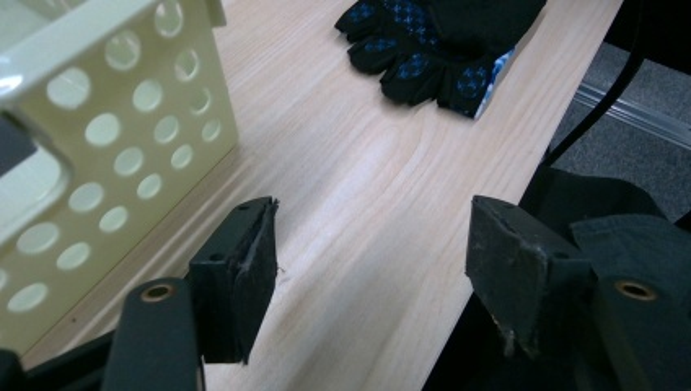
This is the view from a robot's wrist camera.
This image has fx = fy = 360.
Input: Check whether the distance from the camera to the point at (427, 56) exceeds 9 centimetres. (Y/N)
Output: Y
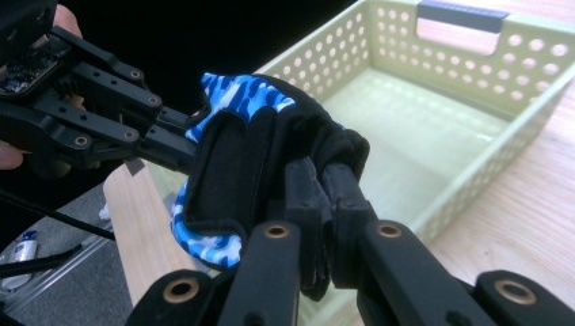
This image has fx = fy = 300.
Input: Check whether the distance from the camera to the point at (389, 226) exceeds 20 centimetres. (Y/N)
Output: N
